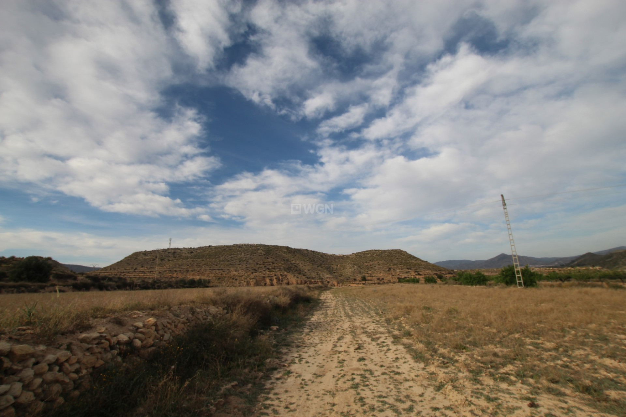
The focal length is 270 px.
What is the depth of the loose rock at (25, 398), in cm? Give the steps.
Edges: (16, 398), (35, 398)
Actual size ≈ 26.8 cm
Apparent size = 35 − 16 = 19 px
Distance = focal length × actual size ÷ apparent size = 270 × 26.8 ÷ 19 = 380.8 cm
